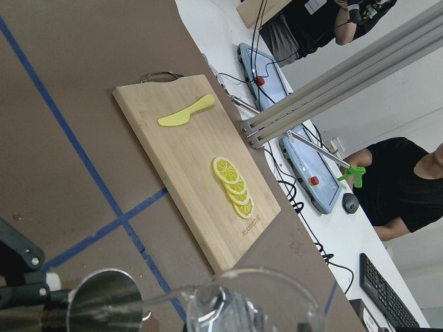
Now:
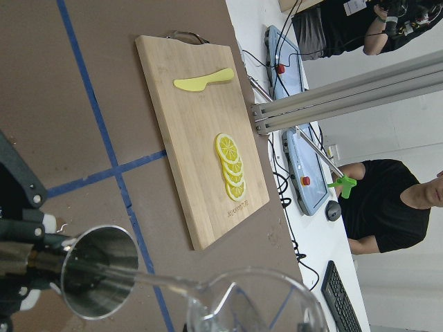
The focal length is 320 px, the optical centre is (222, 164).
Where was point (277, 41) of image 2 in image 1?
[250, 56]
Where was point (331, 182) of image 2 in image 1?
[340, 175]
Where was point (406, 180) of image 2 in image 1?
[415, 154]
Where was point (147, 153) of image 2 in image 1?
[148, 195]
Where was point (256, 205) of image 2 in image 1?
[269, 218]
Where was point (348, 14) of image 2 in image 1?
[311, 12]
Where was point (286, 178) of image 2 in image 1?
[293, 183]
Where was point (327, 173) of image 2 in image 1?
[334, 168]
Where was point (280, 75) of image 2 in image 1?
[262, 87]
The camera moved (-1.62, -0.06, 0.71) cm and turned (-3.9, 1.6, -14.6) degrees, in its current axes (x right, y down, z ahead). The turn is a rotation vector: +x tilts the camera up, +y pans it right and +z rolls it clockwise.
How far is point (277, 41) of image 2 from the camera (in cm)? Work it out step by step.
In image 1: (250, 56)
Lens distortion: small
Corrected for the turn = (250, 56) rotated by (3.9, -1.6, 14.6) degrees = (271, 42)
Parallax in x = 271 − 277 = -6 px, too small to triangulate
Estimated depth ≈ 106.3 cm
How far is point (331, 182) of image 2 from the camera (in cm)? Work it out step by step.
In image 1: (340, 175)
Lens distortion: small
Corrected for the turn = (340, 175) rotated by (3.9, -1.6, 14.6) degrees = (326, 181)
Parallax in x = 326 − 331 = -5 px, too small to triangulate
Estimated depth ≈ 133.5 cm
